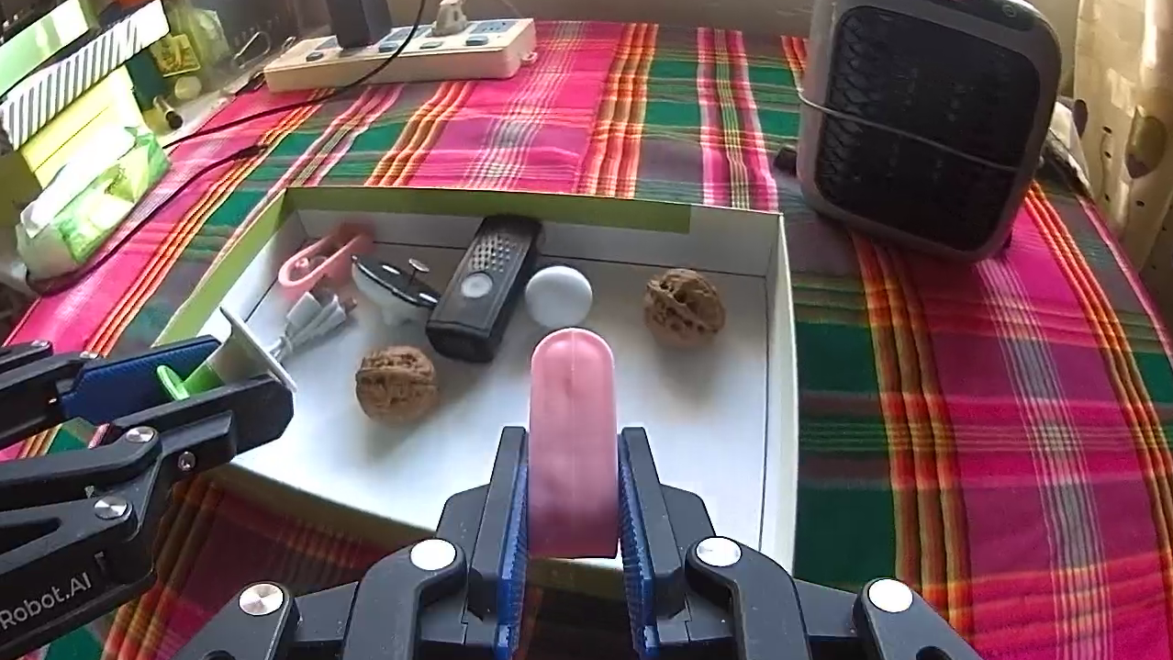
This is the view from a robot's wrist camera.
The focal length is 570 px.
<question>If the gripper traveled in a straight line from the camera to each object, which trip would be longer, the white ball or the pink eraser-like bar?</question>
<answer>the white ball</answer>
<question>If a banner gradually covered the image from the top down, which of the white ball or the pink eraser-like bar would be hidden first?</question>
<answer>the white ball</answer>
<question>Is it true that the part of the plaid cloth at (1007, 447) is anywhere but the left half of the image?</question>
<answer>yes</answer>
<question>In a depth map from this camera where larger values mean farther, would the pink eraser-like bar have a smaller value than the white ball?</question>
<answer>yes</answer>
